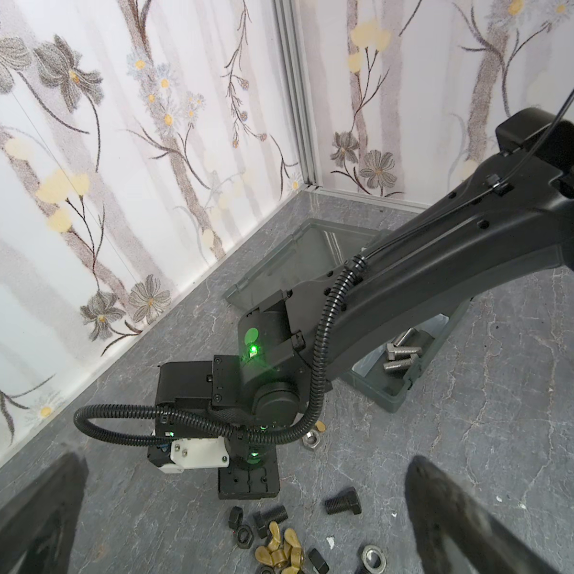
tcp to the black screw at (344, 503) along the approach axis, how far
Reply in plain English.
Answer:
Only counting the approach direction, the black screw at (344, 503) is forward of the fingertip plane by 16.8 cm.
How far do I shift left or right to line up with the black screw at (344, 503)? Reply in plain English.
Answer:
The sideways correction needed to align the end effector with the black screw at (344, 503) is 12.2 cm right.
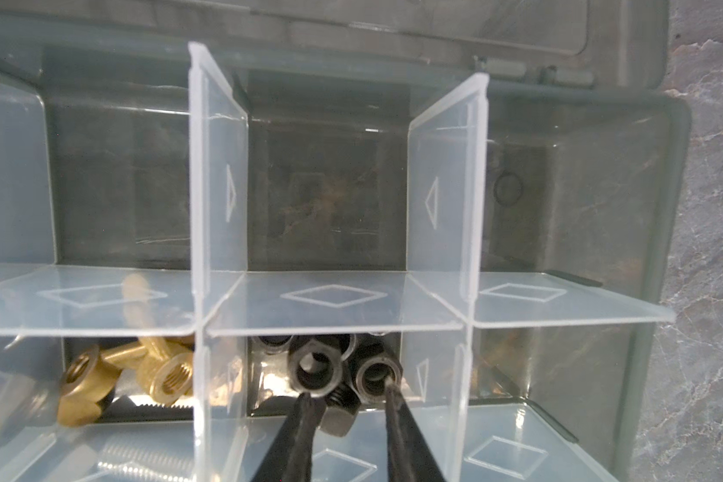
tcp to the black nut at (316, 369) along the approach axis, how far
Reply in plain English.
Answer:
Only counting the approach direction, the black nut at (316, 369) is forward of the fingertip plane by 2.8 cm.
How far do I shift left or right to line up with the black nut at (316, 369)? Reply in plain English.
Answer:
The sideways correction needed to align the end effector with the black nut at (316, 369) is 1.7 cm left.
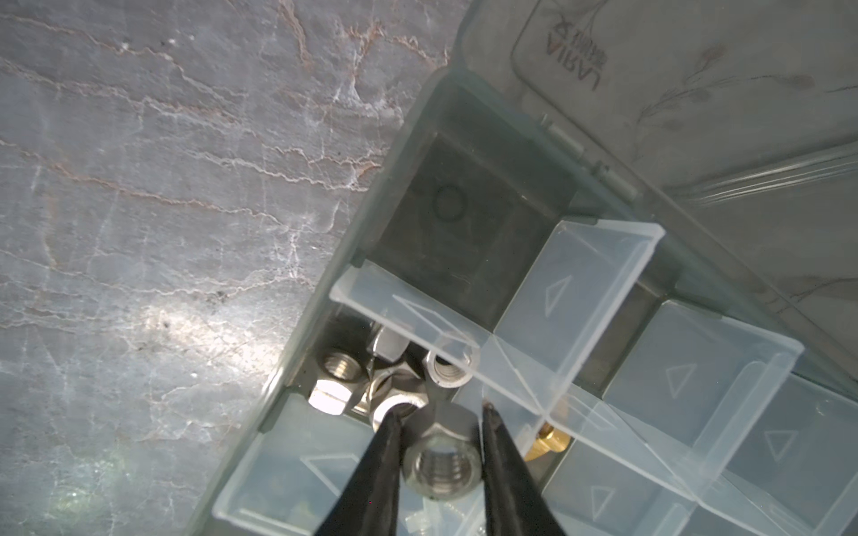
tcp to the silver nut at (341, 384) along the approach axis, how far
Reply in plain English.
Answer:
Only counting the approach direction, the silver nut at (341, 384) is forward of the fingertip plane by 2.2 cm.
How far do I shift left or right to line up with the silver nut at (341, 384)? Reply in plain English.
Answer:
The sideways correction needed to align the end effector with the silver nut at (341, 384) is 4.1 cm left.
